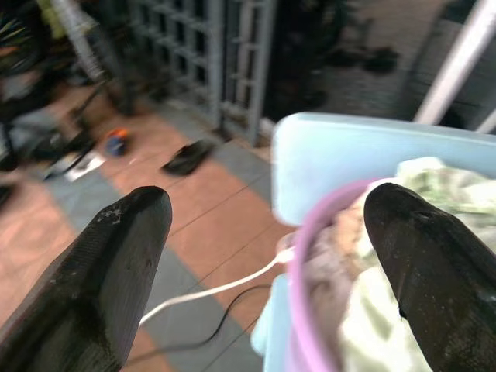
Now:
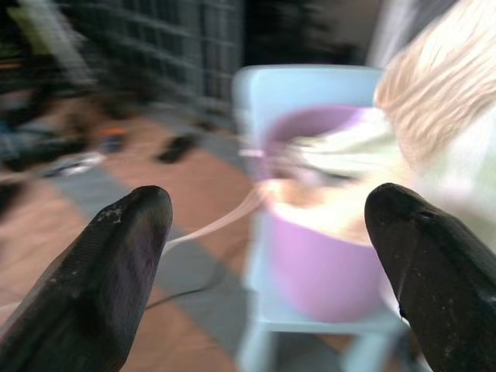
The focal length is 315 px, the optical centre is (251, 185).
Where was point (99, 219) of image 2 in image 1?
on the gripper
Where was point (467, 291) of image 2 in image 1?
on the gripper
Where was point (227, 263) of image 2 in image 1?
[232, 310]
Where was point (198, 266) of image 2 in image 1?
[198, 311]
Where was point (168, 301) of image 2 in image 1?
[160, 353]
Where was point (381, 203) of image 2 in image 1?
on the gripper
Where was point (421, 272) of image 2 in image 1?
on the gripper
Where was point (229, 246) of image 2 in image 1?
[237, 289]
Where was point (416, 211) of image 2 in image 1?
on the gripper
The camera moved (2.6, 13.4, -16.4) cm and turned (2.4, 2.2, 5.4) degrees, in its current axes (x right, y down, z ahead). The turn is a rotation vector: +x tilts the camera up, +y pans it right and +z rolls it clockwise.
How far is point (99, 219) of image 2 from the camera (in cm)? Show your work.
Same point in image 1: it moves with the camera, so can't triangulate
Estimated depth ≈ 7.4 cm
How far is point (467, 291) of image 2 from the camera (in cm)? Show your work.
Same point in image 1: it moves with the camera, so can't triangulate
Estimated depth ≈ 5.9 cm
